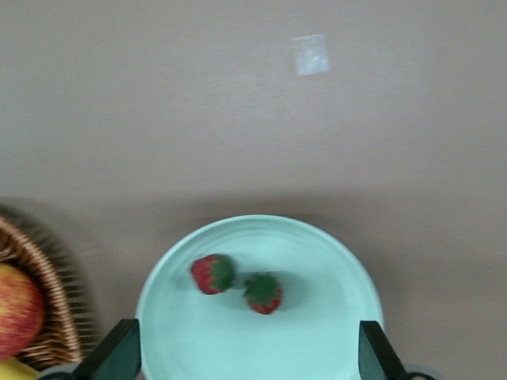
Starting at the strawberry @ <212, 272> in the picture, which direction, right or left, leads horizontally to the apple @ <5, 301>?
left
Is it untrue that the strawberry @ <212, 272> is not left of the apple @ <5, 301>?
no
